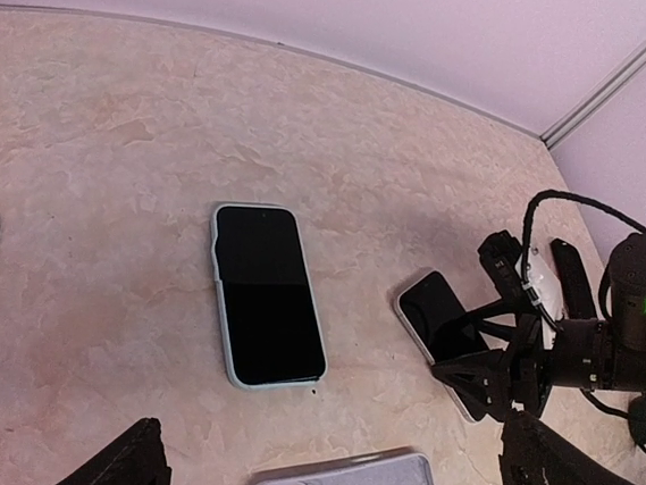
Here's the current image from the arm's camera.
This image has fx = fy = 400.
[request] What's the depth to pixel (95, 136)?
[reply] From the viewpoint of this photo, pixel (95, 136) is 30.9 cm away.
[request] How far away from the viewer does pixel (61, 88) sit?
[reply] The distance between the lens and pixel (61, 88) is 31.5 cm.
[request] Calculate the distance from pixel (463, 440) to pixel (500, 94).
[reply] The segment joining pixel (463, 440) and pixel (500, 94) has a length of 62.6 cm.
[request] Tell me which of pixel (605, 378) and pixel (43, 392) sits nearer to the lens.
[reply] In the comparison between pixel (605, 378) and pixel (43, 392), the closer to the camera is pixel (43, 392).
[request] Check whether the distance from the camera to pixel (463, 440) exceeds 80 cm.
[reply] No
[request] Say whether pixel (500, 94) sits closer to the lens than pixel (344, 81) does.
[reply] No
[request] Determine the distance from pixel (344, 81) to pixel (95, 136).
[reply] The Euclidean distance from pixel (344, 81) to pixel (95, 136) measures 33.5 cm.
